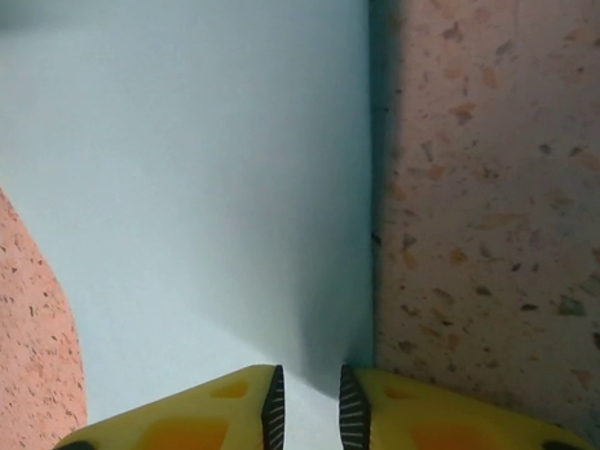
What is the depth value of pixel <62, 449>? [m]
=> I'd estimate 0.063 m.
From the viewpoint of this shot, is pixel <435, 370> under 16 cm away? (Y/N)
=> Y
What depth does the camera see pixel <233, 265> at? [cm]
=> About 9.8 cm.
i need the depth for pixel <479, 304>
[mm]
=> Somewhere near 74 mm.
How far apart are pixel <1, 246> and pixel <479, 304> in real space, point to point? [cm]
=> About 15.2 cm apart.
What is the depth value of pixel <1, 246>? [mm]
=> 164 mm from the camera.
